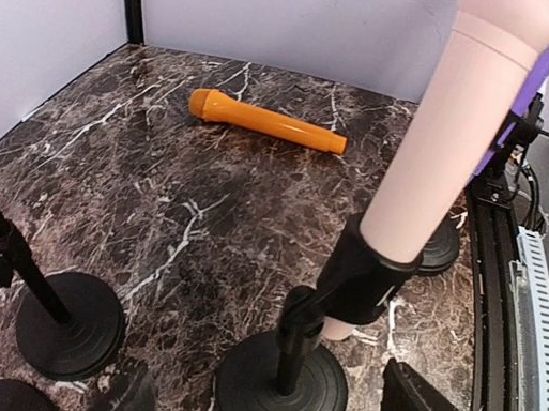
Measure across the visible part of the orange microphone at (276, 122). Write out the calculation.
Real size ≈ 22.9 cm
Opposite edges: (191, 100), (346, 141)
Size in pixels = √((346 − 191)² + (141 − 100)²) = 160 px
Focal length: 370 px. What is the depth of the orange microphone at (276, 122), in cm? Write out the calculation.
Distance from the camera = focal length × real size ÷ size in pixels = 370 × 22.9 ÷ 160 = 53.0 cm
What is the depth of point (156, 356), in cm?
29.5
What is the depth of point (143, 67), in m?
0.663
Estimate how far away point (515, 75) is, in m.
0.109
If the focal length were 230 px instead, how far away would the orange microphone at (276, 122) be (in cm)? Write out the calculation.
Distance from the camera = focal length × real size ÷ size in pixels = 230 × 22.9 ÷ 160 = 32.9 cm
